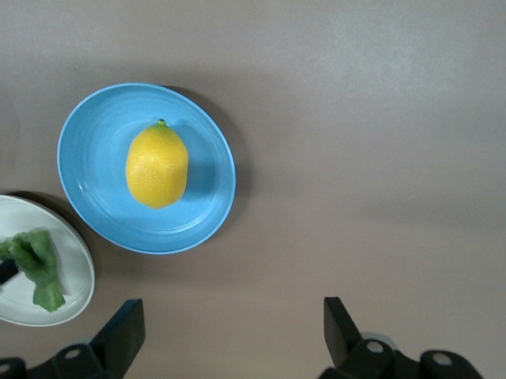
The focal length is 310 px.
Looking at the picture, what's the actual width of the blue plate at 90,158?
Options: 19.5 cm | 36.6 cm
19.5 cm
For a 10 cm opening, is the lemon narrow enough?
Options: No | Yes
Yes
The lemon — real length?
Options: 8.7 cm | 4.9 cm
8.7 cm
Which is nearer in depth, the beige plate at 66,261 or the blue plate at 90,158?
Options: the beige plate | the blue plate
the blue plate
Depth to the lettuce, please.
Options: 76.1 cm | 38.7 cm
38.7 cm
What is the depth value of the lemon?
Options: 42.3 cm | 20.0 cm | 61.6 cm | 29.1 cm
29.1 cm
